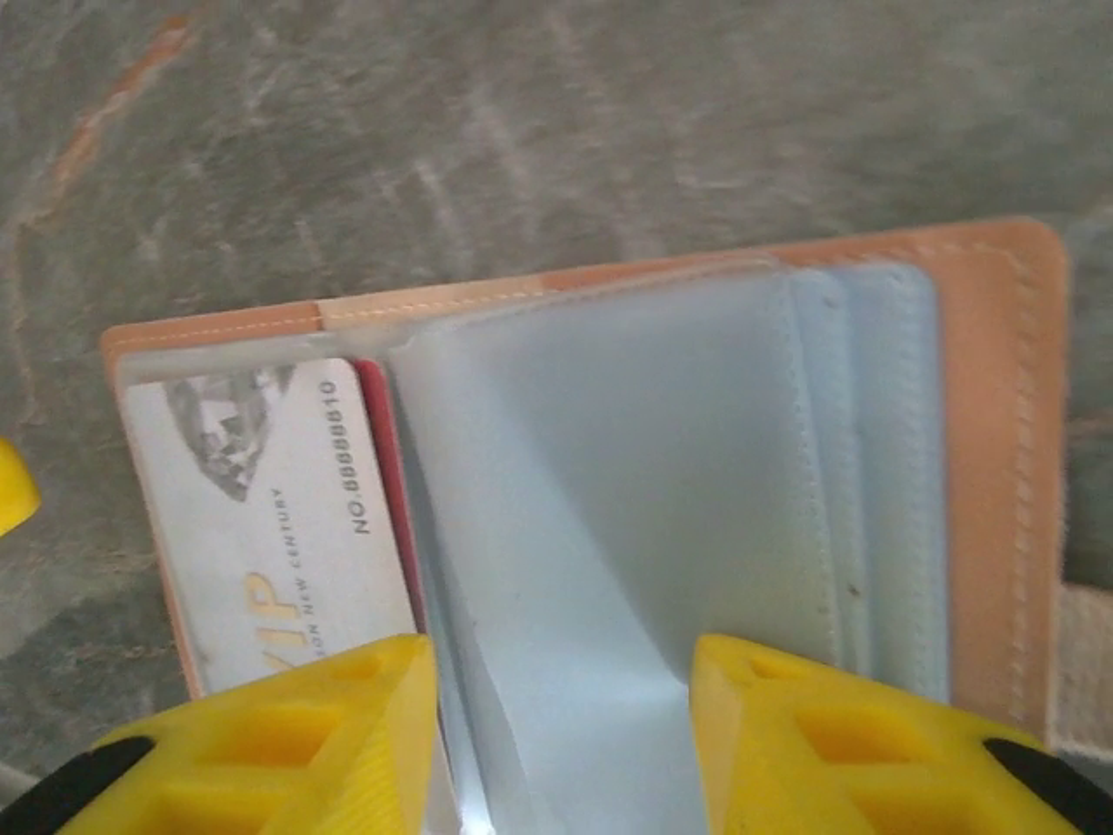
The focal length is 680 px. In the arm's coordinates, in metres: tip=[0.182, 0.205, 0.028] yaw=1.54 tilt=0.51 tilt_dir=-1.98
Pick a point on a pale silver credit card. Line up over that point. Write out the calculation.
Pale silver credit card: pixel (256, 461)
Going straight down, the gripper lands at: (594, 633)
Error right in the image: about -0.061 m
Error up in the image: about 0.019 m
Image right, in the arm's axes = (cos(yaw), sin(yaw)) = (cos(1.54), sin(1.54)) = (0.031, 1.000)
Image up, in the arm's axes = (-sin(yaw), cos(yaw)) = (-1.000, 0.031)
Move = error right * image right + error up * image up = -0.061 * (0.031, 1.000) + 0.019 * (-1.000, 0.031) = (-0.021, -0.060) m
Target = tip + move = (0.182, 0.205) + (-0.021, -0.060) = (0.161, 0.145) m
Distance to move = sqrt((-0.021)^2 + (-0.060)^2) = 0.064 m
Already lined up (within 0.02 m)? 0.064 >= 0.02, so no
